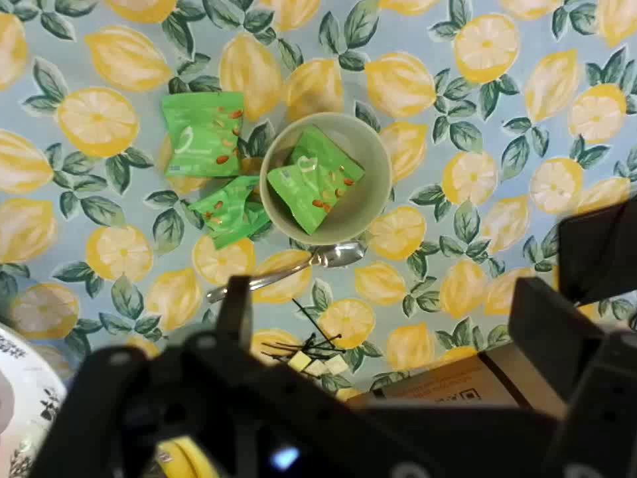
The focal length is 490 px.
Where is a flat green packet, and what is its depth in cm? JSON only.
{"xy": [202, 135], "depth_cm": 52.5}
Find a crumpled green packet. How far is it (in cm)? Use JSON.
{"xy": [231, 210], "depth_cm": 54.9}
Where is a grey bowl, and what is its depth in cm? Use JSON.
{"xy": [375, 193], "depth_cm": 55.7}
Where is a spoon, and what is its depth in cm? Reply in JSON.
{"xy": [282, 270], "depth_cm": 62.0}
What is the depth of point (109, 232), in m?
0.567
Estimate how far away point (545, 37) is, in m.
0.569
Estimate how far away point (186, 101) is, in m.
0.520
